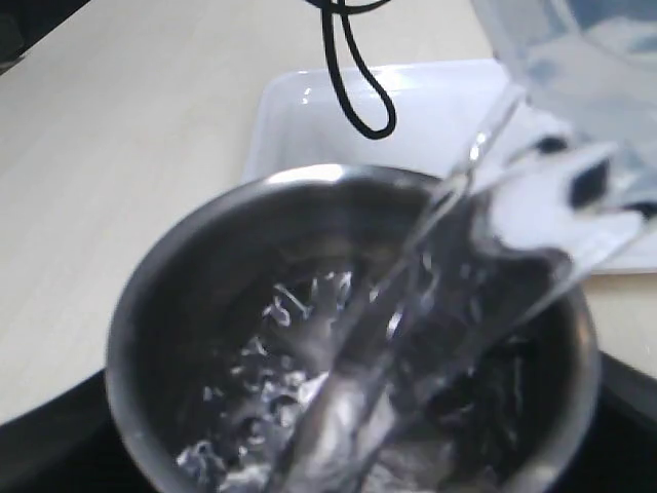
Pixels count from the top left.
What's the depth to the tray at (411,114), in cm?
31.0 centimeters.

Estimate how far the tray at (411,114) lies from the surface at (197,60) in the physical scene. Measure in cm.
18.6 centimeters.

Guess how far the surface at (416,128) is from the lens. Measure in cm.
29.8 centimeters.

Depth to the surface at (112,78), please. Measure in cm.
37.6 centimeters.

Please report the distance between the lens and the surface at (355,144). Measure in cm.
28.8 centimeters.

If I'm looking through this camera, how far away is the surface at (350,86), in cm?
33.4 centimeters.

